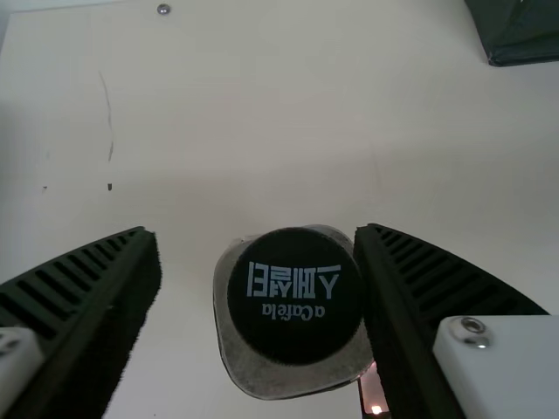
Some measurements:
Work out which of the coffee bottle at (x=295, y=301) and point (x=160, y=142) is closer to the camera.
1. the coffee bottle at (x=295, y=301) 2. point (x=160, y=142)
1. the coffee bottle at (x=295, y=301)
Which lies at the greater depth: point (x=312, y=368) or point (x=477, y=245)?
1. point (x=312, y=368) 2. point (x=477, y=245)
2. point (x=477, y=245)
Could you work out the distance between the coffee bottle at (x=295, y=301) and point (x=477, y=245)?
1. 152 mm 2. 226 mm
2. 226 mm
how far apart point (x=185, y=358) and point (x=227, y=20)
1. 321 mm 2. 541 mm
1. 321 mm
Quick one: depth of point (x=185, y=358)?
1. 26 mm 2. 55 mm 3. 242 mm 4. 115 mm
3. 242 mm
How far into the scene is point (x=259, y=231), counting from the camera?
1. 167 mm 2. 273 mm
2. 273 mm
